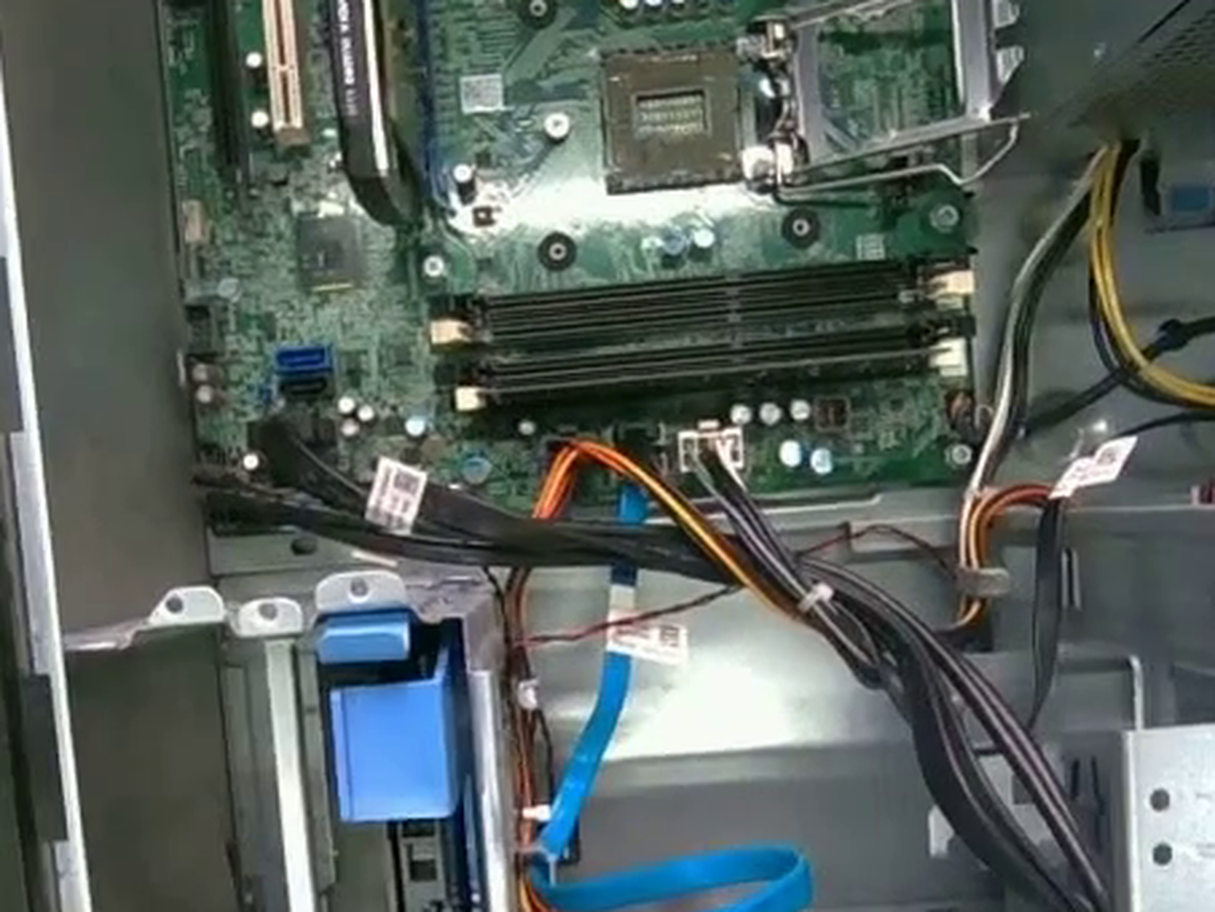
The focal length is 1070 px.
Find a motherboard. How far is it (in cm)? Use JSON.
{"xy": [489, 207], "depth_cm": 33.4}
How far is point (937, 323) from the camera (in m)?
0.32
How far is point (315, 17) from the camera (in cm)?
33.1
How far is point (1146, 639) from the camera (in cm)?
24.1
